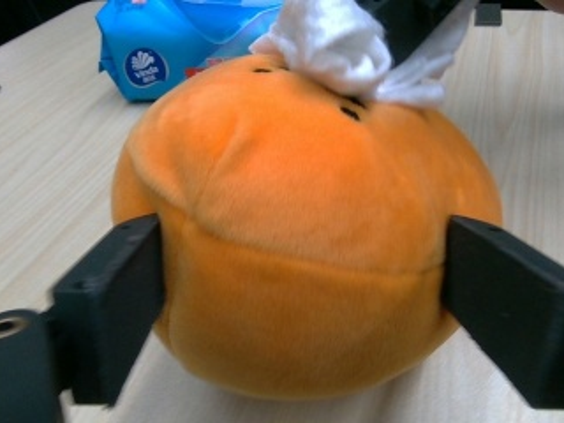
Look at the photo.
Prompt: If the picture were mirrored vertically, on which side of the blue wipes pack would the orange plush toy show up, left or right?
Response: right

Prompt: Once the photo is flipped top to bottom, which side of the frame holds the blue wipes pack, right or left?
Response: left

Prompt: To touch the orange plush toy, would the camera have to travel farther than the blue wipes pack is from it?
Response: no

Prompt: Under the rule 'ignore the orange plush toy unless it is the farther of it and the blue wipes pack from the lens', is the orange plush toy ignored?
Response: yes

